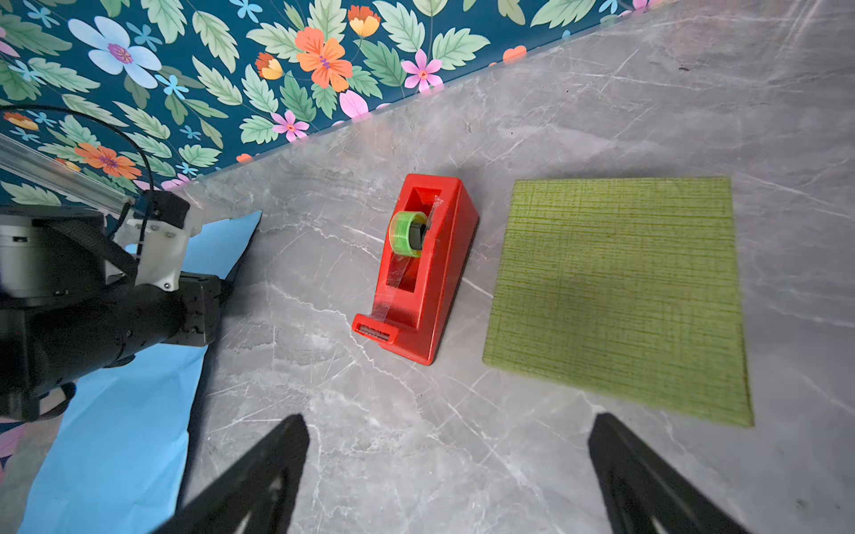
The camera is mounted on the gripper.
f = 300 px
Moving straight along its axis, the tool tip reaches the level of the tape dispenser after 0.16 metres.
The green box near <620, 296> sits 0.17 metres from the camera.
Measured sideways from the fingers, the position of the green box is 0.10 metres right.
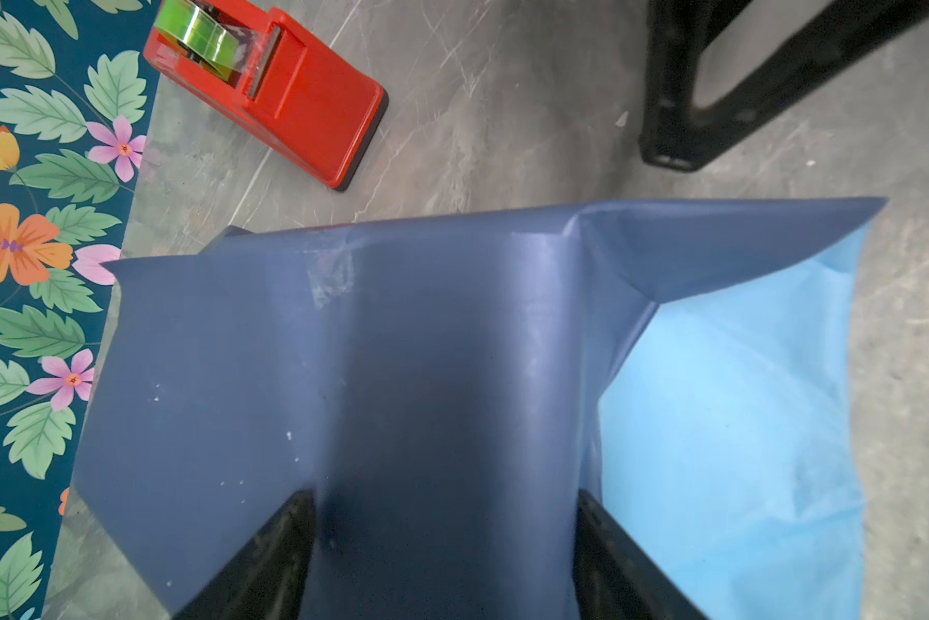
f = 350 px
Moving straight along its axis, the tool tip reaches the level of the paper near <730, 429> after 0.02 metres.
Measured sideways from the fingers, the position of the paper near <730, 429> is 0.09 metres right.
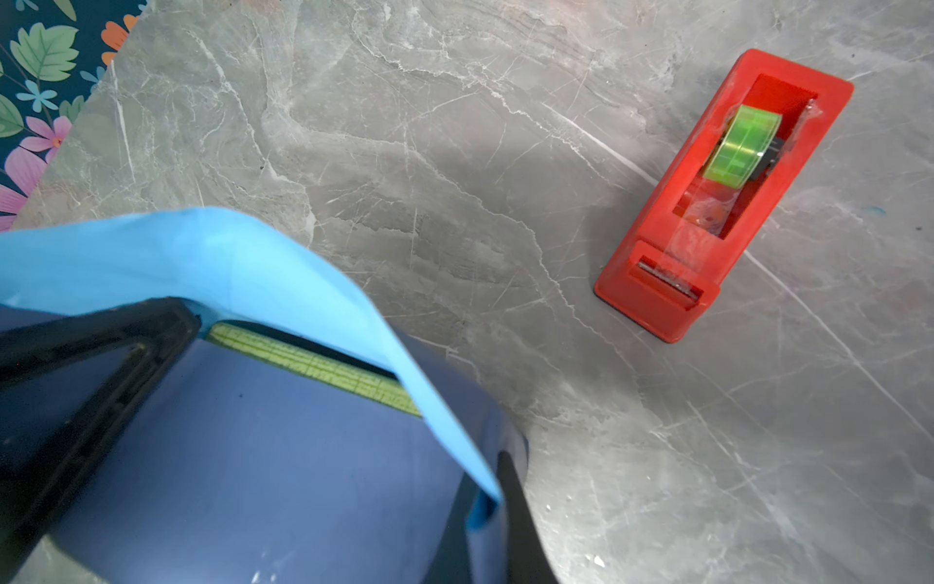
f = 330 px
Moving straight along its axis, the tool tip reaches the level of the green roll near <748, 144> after 0.11 metres.
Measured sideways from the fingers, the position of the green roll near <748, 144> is 0.13 metres right.
